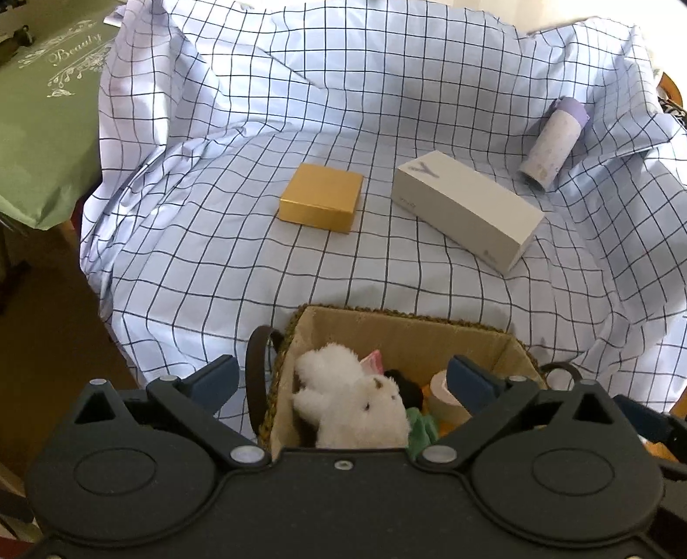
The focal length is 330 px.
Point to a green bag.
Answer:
(41,128)

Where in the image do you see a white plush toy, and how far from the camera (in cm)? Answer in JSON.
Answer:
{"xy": [355, 400], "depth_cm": 18.2}

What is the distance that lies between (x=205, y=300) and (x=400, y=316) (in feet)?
0.648

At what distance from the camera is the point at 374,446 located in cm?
16.6

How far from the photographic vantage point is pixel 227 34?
0.432 meters

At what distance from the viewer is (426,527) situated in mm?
40

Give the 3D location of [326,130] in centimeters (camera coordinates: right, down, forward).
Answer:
(-3.1, -27.4, 55.5)

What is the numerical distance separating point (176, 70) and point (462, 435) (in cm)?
60.5

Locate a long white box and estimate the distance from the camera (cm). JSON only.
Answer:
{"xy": [464, 211], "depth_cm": 34.6}

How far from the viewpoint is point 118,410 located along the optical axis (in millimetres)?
64

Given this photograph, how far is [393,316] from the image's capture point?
0.306 metres

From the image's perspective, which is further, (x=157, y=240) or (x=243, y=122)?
(x=243, y=122)

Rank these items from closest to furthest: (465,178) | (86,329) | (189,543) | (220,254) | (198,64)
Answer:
1. (189,543)
2. (220,254)
3. (465,178)
4. (198,64)
5. (86,329)

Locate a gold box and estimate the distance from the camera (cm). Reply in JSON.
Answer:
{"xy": [320, 203], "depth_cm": 36.2}

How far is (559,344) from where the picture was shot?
0.997 feet

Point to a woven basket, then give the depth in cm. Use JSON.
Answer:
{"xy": [386, 313], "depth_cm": 30.7}

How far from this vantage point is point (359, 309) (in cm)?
30.6

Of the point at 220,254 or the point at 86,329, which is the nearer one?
the point at 220,254

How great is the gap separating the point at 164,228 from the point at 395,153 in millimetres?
380

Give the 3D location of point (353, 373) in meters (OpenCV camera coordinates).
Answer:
(0.008, 0.068, 0.232)

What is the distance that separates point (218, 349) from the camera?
30.7cm

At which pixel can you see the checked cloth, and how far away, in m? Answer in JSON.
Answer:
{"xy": [211, 260], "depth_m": 0.346}

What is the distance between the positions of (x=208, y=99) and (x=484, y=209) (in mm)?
494
